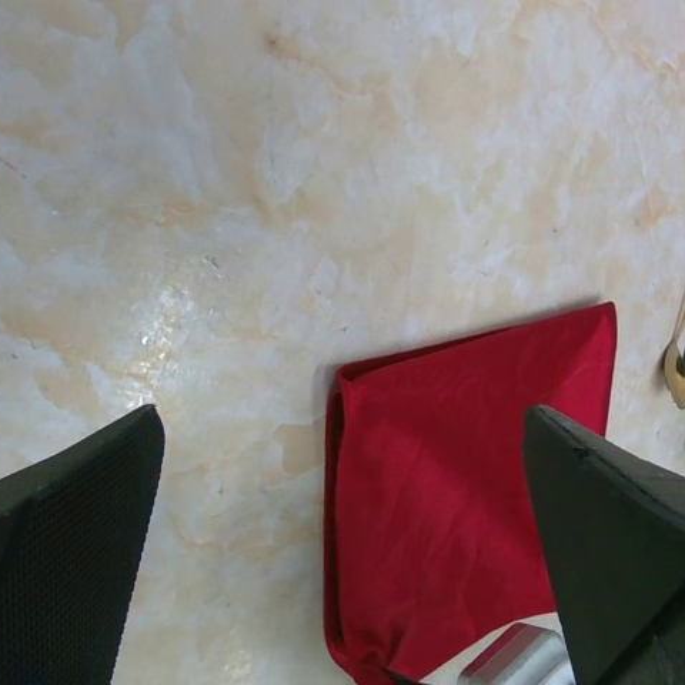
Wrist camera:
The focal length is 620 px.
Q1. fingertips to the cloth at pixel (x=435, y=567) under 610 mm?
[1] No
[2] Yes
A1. [2] Yes

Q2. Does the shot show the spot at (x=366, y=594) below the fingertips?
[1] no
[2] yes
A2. [2] yes

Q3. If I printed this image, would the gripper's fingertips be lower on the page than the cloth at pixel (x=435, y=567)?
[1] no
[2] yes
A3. [1] no

